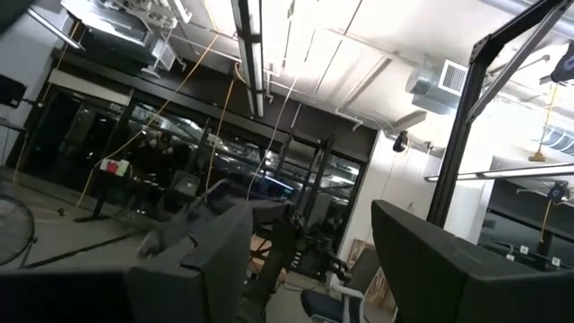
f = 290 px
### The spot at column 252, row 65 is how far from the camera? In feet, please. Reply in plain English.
Approximately 8.8 feet.

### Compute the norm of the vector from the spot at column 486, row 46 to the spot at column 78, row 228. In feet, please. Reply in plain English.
Somewhere around 14.7 feet.

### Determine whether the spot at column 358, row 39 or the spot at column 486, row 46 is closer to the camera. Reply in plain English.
The spot at column 486, row 46.

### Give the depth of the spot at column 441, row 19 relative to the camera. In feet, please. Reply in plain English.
The spot at column 441, row 19 sits about 8.0 feet away.

